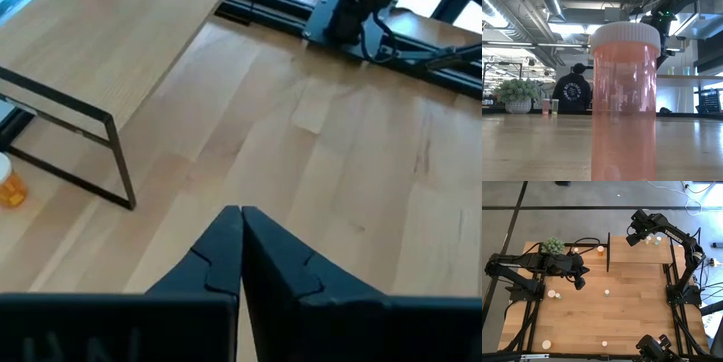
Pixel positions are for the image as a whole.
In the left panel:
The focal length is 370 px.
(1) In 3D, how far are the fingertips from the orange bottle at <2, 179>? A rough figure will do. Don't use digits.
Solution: Thirty-eight centimetres.
